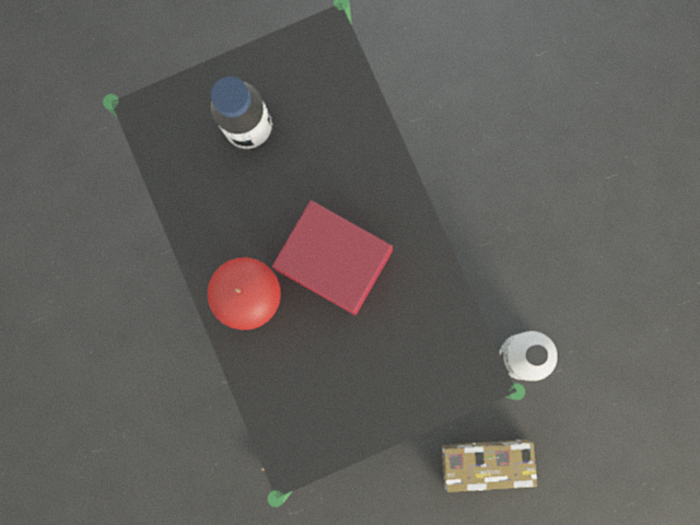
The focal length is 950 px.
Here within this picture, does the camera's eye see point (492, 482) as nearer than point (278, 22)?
Yes

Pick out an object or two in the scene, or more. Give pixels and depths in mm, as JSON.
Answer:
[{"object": "box", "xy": [333, 257], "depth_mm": 811}, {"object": "bottle", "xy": [528, 356], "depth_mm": 1292}]

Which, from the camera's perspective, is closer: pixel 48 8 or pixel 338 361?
pixel 338 361

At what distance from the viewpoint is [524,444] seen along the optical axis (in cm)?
137.4

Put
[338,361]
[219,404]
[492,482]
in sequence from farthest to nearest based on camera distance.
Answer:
[219,404], [492,482], [338,361]

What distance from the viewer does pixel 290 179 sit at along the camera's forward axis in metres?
0.862

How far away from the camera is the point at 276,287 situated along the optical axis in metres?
0.813

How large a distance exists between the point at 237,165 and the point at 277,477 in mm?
281

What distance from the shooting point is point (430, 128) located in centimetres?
149.8

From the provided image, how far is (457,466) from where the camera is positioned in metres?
1.375

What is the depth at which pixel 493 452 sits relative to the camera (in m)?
1.375

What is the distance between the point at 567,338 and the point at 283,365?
725 mm

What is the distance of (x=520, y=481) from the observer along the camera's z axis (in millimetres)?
1368

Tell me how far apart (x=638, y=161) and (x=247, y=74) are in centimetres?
81.4

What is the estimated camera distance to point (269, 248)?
85.6 centimetres

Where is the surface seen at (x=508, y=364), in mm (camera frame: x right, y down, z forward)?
(228, 148, 1363)

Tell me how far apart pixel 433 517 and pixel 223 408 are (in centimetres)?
36.1

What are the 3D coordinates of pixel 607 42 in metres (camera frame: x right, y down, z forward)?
(0.411, -0.351, 1.501)
